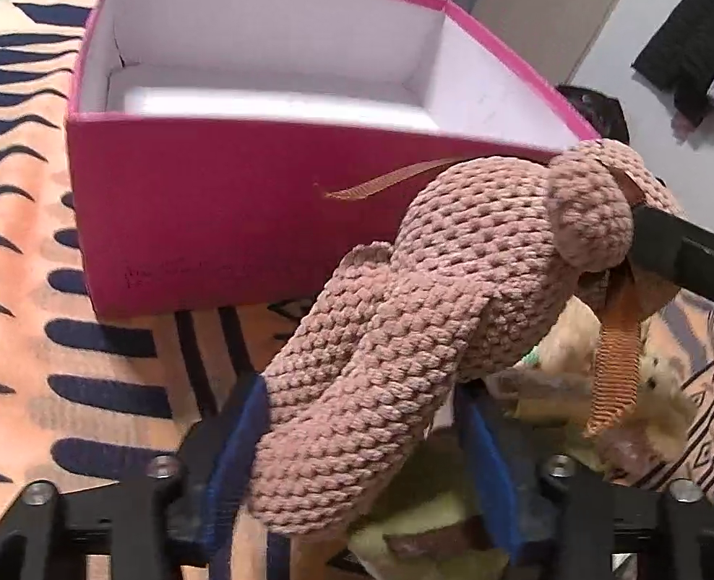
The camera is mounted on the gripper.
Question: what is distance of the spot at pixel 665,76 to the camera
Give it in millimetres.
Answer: Roughly 1206 millimetres.

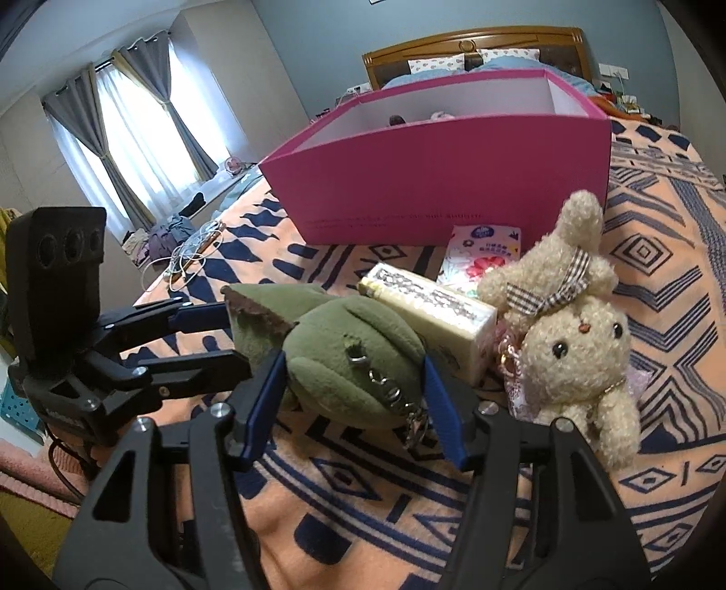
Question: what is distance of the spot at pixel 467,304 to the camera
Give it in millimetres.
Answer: Roughly 117 millimetres.

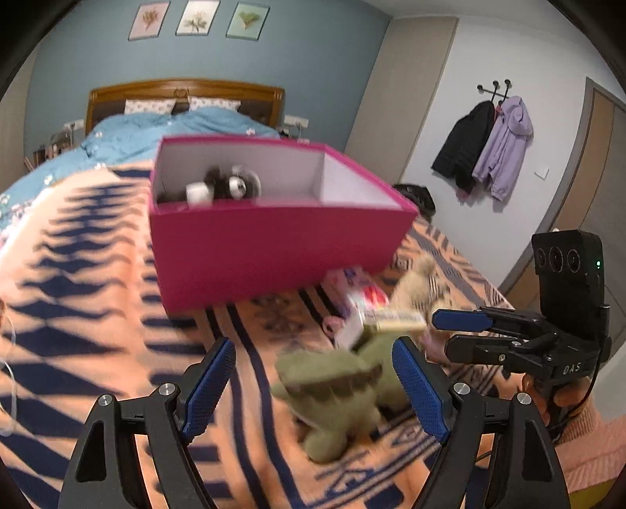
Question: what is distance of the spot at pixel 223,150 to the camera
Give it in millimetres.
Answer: Roughly 320 millimetres.

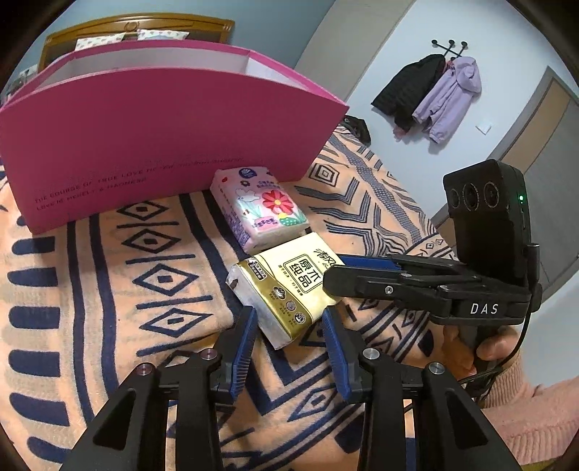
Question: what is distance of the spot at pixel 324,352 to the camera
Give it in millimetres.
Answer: Roughly 144 millimetres.

